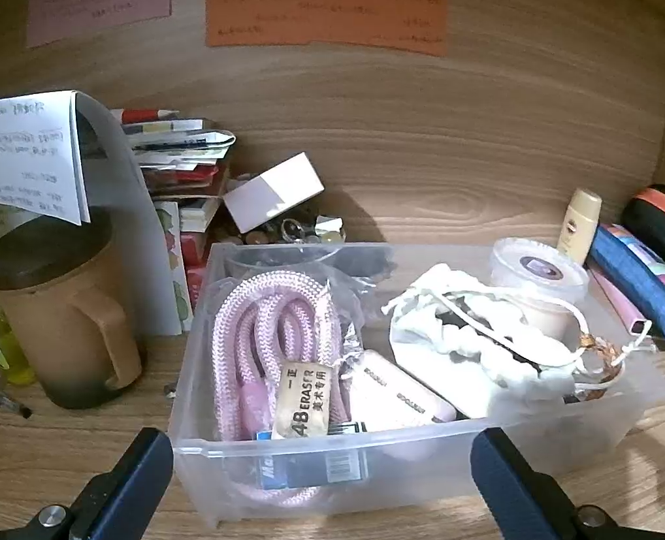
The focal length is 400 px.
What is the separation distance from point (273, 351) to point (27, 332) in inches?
5.88

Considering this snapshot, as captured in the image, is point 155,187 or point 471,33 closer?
point 155,187

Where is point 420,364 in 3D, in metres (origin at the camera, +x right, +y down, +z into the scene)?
(0.044, 0.046, 0.195)

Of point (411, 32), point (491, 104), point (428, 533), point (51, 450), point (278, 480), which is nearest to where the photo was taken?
point (278, 480)

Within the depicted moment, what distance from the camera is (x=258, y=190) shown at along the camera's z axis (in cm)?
29.7

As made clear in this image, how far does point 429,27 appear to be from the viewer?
1.015 feet

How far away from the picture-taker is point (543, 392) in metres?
0.133

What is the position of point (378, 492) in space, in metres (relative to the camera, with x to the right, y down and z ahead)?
(0.023, 0.105, 0.170)

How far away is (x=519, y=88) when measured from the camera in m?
0.343

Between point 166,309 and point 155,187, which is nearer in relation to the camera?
point 155,187

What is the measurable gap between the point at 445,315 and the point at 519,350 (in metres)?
0.038

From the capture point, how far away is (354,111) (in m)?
0.345

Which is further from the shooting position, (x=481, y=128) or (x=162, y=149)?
(x=481, y=128)

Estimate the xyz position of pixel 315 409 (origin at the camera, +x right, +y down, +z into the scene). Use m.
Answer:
(-0.007, 0.060, 0.167)

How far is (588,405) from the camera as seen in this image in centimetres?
15.3

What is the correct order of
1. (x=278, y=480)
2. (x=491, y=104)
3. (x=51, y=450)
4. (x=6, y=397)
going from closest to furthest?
1. (x=278, y=480)
2. (x=51, y=450)
3. (x=6, y=397)
4. (x=491, y=104)

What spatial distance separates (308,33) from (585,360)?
0.316 meters

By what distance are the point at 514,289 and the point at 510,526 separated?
15.1 centimetres

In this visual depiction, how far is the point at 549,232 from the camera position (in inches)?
16.84

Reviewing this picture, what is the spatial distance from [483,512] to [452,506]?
19 mm

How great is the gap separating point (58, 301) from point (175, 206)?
10.4cm

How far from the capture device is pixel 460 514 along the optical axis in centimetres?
17.9

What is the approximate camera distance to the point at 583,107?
1.159 ft
